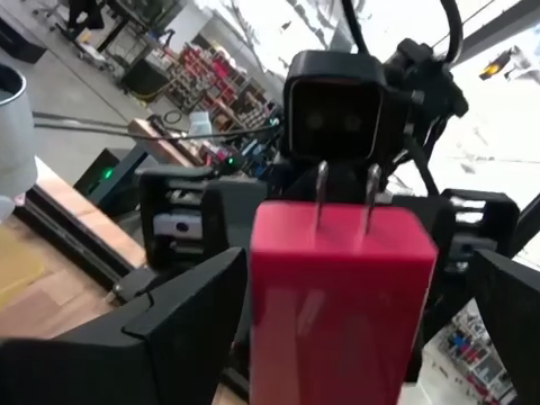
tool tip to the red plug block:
25 millimetres
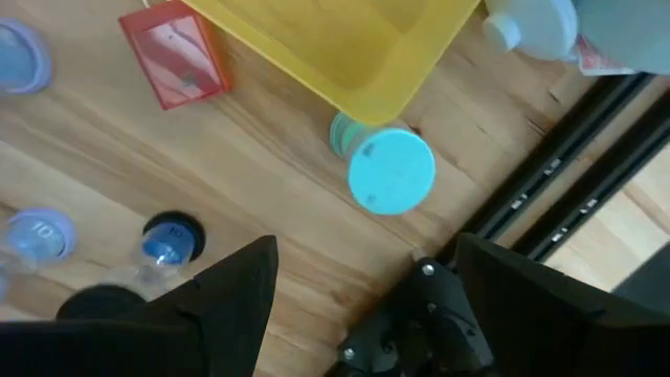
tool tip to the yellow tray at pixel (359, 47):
170 millimetres
